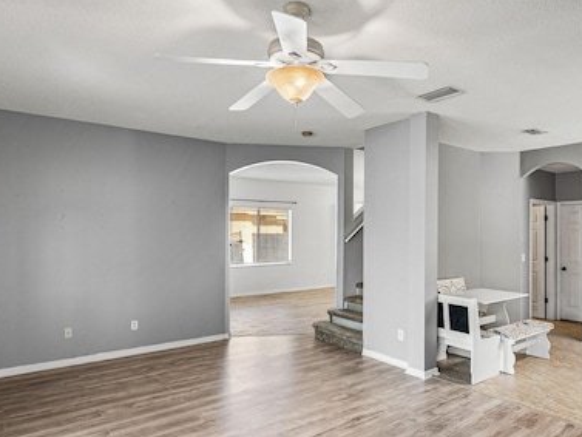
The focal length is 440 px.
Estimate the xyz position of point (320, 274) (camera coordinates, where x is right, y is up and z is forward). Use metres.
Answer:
(0.80, -1.48, 11.29)

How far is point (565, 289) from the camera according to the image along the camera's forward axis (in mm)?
6986

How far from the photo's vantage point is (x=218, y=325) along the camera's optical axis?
6.07 meters

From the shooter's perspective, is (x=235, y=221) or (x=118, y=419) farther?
(x=235, y=221)

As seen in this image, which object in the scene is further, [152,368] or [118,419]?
[152,368]

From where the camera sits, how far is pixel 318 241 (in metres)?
11.3

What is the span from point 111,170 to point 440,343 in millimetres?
4254

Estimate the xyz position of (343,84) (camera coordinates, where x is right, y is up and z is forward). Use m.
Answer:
(0.44, 1.08, 3.60)

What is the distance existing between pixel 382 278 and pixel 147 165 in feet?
10.4

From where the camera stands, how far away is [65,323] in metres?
4.98

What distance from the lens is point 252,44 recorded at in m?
2.91

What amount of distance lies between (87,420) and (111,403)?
13.4 inches

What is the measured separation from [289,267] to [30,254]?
6.57 metres

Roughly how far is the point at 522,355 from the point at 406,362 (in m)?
1.64

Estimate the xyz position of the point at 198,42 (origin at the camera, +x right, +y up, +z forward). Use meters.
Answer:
(-0.58, 1.11, 2.92)

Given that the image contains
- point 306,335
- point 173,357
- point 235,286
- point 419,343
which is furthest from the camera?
point 235,286

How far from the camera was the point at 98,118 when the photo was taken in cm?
499

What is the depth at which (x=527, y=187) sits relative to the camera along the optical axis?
6.67 meters

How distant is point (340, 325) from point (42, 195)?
3920 millimetres

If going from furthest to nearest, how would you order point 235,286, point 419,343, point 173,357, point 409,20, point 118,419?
point 235,286, point 173,357, point 419,343, point 118,419, point 409,20

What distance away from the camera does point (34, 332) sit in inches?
190

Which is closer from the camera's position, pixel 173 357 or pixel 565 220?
pixel 173 357

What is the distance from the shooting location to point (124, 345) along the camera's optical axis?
17.5 feet
